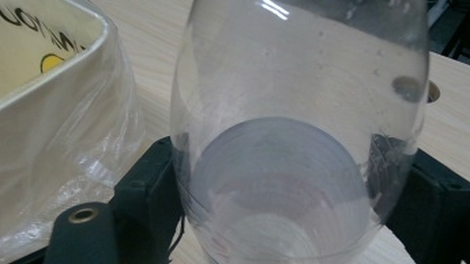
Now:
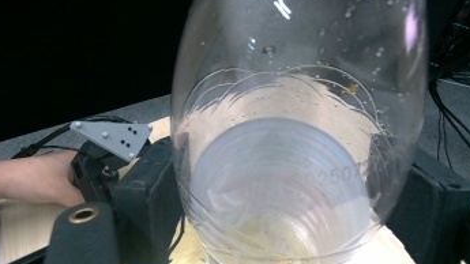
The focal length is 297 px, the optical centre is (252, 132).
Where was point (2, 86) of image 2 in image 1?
out of view
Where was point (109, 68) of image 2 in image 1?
out of view
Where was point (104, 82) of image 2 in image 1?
out of view
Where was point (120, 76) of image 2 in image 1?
out of view
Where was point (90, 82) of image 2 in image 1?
out of view
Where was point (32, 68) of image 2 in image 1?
out of view
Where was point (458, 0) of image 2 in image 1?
out of view
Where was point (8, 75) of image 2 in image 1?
out of view
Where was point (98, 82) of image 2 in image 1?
out of view
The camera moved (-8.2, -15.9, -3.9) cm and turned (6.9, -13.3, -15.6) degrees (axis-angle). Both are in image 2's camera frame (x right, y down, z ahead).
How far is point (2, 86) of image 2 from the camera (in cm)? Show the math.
In image 1: out of view, so can't triangulate
Depth ≈ 62.9 cm
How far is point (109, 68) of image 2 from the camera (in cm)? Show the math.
In image 1: out of view, so can't triangulate
Depth ≈ 73.5 cm
